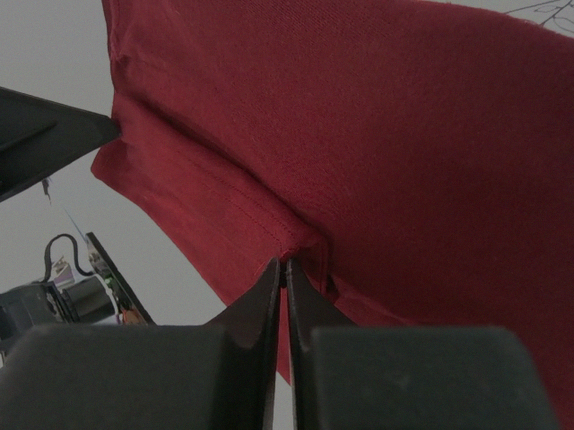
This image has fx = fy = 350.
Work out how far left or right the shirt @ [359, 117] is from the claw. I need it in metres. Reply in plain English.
0.03 m to the right to line up with the shirt @ [359, 117].
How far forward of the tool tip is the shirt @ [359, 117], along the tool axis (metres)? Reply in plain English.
0.03 m.
